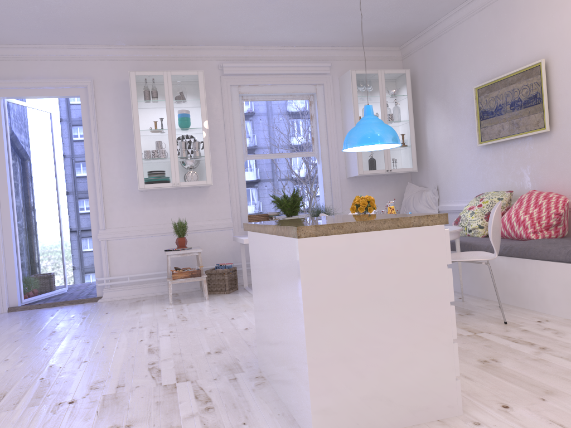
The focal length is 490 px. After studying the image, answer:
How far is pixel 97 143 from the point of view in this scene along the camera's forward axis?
223 inches

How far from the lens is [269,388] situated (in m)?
2.53

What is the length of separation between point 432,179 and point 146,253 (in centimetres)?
364

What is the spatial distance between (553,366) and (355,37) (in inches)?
183

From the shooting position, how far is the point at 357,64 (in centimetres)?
655

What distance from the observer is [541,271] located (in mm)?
3593

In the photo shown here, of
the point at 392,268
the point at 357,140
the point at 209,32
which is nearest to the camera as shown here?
the point at 392,268

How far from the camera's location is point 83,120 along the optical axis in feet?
18.8

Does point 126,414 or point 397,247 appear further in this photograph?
point 126,414

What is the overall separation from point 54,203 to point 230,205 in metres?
2.36

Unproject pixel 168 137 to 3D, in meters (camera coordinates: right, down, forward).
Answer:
(-1.31, -0.85, 5.53)

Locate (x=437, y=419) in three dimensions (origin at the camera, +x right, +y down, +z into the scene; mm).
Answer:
(622, 841, 2025)

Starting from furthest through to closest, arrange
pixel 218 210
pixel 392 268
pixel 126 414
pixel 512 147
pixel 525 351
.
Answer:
pixel 218 210 → pixel 512 147 → pixel 525 351 → pixel 126 414 → pixel 392 268

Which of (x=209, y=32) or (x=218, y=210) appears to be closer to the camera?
(x=209, y=32)

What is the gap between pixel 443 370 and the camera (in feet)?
6.67

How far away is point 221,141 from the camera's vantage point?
239 inches

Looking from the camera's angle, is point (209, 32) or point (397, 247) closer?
point (397, 247)

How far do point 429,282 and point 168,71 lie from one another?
442 cm

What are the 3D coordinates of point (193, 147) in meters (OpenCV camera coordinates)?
(-1.04, -0.75, 5.60)

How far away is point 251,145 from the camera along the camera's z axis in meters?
6.32

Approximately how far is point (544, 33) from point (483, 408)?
3.58 meters

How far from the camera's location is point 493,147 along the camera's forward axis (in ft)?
16.7

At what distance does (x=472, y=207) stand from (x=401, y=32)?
2467 millimetres
